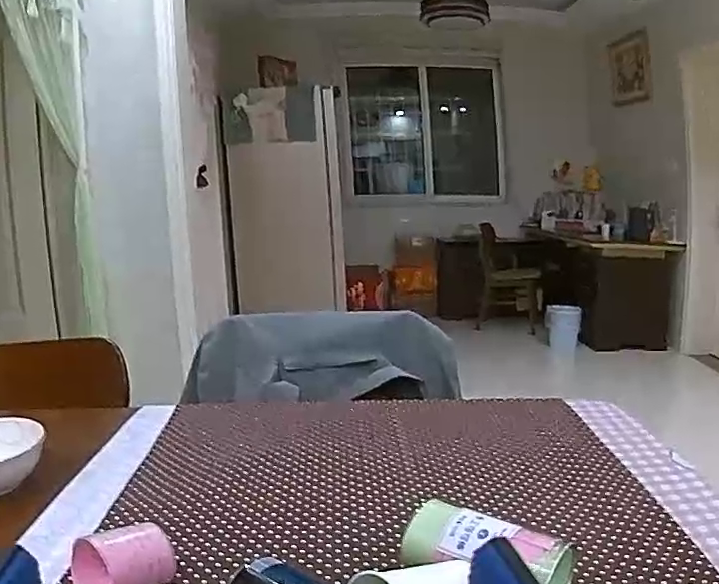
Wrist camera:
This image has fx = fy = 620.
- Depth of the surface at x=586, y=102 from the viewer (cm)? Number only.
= 504.3
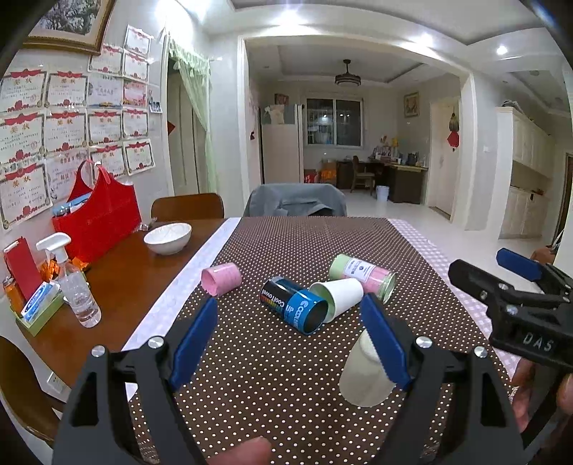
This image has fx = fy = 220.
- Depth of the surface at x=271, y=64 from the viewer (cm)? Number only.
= 295.9
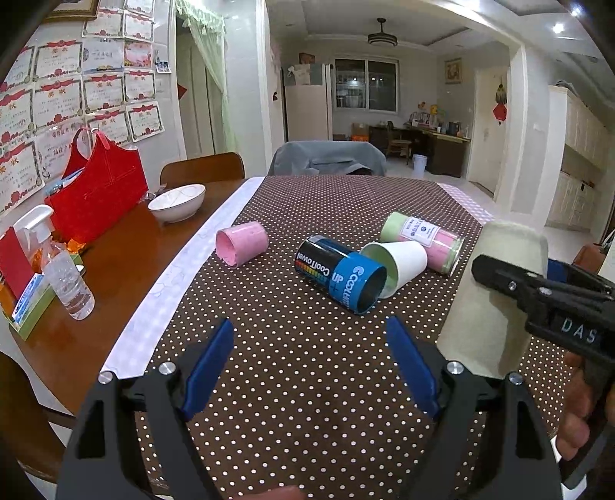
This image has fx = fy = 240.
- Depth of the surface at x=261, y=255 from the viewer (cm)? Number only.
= 39.9
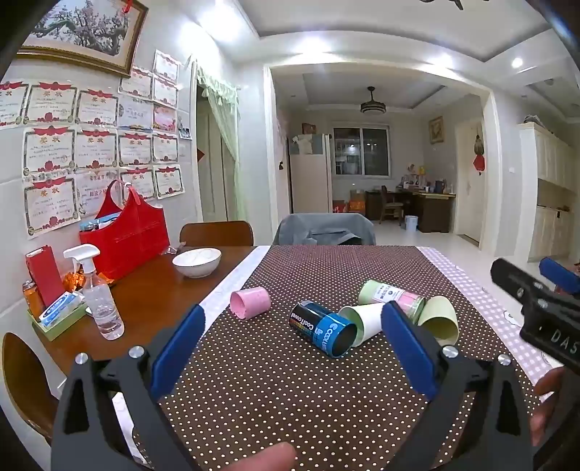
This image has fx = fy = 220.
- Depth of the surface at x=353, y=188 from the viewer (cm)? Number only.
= 494.4
